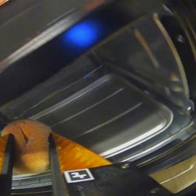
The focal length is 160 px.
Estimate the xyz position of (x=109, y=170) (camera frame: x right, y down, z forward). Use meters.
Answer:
(0.012, 0.049, 0.089)

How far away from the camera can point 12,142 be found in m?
0.122

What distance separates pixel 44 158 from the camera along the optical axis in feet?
0.396

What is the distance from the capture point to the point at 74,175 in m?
0.083

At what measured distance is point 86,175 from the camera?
8.4cm

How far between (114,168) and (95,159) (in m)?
0.024

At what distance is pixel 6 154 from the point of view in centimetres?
10.1

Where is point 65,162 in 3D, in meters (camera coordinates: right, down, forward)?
(-0.018, 0.051, 0.105)

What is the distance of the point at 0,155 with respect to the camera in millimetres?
98

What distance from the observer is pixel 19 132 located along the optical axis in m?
0.134

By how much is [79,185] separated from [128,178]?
28 millimetres

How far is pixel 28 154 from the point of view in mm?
117
